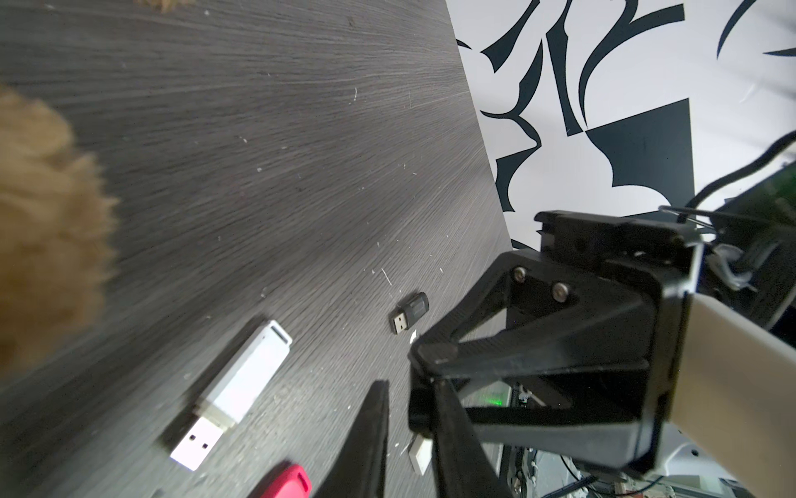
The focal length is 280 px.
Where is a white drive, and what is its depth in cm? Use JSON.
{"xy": [241, 388], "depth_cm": 11.5}
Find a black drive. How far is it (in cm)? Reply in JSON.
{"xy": [409, 313], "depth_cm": 22.9}
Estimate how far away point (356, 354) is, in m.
0.18
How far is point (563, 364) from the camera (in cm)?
9.1
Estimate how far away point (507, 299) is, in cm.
13.0
